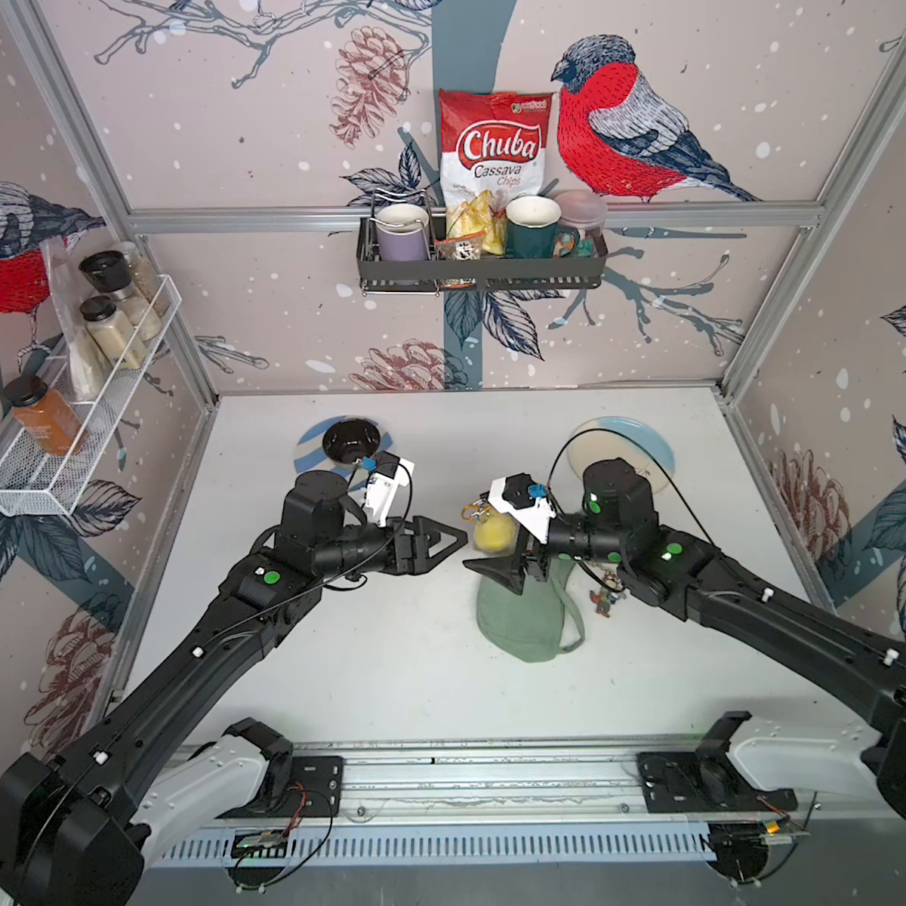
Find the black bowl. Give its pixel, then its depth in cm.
(344, 435), 107.6 cm
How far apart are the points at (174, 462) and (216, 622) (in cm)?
75.3
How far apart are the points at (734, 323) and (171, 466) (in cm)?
124.8
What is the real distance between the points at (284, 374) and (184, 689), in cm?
87.6
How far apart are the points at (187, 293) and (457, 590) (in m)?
0.774
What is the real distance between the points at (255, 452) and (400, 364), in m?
0.366
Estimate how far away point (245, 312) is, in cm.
110.7
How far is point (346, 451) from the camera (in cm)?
109.5
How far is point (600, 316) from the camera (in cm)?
117.7
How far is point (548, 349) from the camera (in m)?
1.236
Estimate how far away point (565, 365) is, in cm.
124.3
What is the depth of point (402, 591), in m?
0.944
